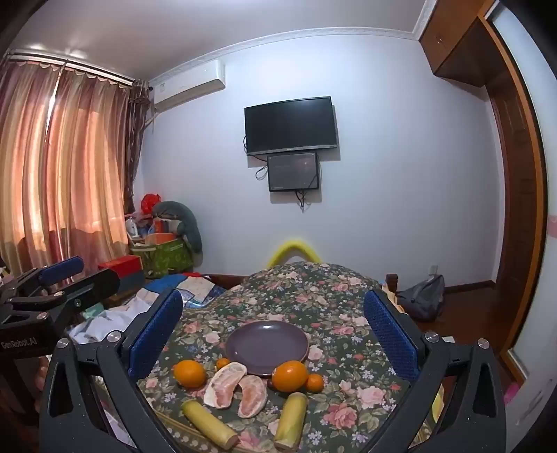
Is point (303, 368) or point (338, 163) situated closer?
point (303, 368)

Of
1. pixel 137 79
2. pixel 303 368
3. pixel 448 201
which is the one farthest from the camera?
pixel 137 79

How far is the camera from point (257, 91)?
1.615 m

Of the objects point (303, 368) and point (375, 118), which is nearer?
point (303, 368)

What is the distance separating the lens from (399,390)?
0.917ft

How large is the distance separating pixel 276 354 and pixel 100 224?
6.206ft

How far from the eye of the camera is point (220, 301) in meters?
0.818

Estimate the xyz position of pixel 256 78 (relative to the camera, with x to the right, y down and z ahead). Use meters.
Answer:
(-0.141, -1.377, 1.591)

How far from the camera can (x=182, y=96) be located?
1729 mm

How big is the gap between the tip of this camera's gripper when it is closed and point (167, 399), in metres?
0.360

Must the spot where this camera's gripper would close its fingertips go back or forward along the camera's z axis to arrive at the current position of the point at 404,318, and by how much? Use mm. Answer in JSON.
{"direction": "back", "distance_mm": 48}

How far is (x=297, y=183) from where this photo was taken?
1.597 meters

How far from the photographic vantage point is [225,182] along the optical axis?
6.017 ft

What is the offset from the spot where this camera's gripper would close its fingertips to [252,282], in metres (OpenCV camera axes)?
(-0.086, 0.190, 0.814)

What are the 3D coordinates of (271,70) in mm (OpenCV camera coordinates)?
(-3, -1438, 1542)

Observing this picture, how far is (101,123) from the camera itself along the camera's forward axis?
1.418m

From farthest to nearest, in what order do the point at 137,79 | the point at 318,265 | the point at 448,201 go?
the point at 137,79
the point at 448,201
the point at 318,265

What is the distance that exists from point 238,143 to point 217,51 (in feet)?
3.684

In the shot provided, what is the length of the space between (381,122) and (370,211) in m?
0.738

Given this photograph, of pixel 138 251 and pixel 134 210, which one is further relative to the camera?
pixel 134 210

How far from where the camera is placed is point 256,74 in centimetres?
158.3

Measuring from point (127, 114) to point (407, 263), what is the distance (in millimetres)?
3122

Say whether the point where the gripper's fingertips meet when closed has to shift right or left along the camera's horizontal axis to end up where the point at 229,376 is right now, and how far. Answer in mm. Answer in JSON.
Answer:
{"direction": "left", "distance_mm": 82}

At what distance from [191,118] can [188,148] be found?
309 mm

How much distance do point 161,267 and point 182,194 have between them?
29.44 inches

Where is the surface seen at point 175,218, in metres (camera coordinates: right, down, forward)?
(-0.873, -0.115, 1.826)

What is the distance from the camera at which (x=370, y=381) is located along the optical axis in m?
0.324
